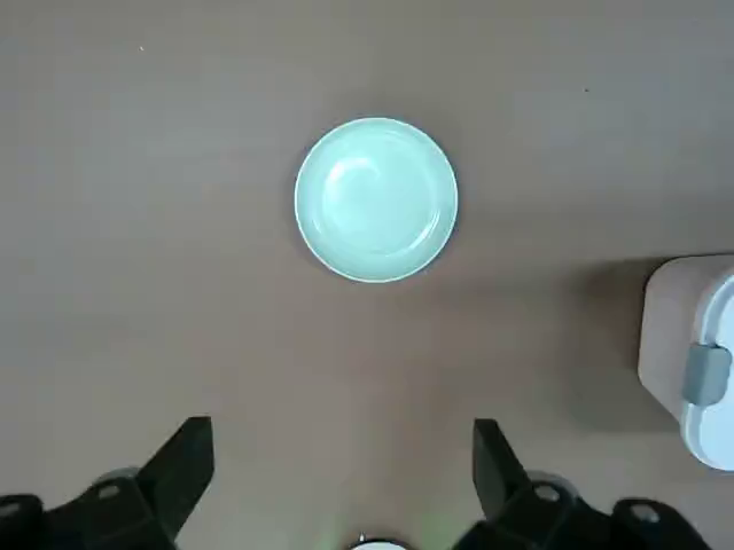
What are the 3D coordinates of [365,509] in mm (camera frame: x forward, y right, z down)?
(671, -6, 346)

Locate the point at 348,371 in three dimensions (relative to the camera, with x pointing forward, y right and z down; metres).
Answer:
(0.621, -0.029, 0.126)

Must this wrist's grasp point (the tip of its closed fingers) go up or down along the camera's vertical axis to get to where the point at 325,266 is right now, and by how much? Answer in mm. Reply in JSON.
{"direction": "up", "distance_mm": 70}

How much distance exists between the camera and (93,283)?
59.5 centimetres

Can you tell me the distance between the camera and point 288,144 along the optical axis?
1.815ft

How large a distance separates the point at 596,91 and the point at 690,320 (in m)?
0.289

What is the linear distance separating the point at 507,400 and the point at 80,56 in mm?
706

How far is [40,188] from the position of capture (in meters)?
0.567

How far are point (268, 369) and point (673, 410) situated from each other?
1.667 feet

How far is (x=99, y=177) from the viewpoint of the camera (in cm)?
56.4

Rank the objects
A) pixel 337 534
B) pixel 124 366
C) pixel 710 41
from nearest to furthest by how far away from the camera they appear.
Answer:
pixel 710 41 < pixel 124 366 < pixel 337 534

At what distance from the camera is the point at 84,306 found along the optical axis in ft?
1.978

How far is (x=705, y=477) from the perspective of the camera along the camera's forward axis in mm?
655

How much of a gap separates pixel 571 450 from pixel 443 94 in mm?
529

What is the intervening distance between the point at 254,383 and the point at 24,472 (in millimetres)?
384

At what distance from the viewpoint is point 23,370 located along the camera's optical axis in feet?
2.051

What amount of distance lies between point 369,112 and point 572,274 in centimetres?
33.6

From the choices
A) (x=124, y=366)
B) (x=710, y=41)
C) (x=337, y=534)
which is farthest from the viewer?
(x=337, y=534)

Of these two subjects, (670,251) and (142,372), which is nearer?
(670,251)

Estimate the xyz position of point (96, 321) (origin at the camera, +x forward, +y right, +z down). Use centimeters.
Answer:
(60.8, -37.4, 5.5)

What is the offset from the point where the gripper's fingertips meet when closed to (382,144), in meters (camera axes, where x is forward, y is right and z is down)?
(0.387, 0.025, -0.218)

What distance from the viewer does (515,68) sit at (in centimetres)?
53.2

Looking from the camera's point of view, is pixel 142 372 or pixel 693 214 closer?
pixel 693 214

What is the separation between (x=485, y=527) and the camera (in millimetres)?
79

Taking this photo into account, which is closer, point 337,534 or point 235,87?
point 235,87

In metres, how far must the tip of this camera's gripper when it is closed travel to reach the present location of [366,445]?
0.525

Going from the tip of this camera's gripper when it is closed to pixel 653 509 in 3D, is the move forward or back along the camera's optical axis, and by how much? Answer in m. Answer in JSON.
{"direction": "back", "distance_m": 0.067}
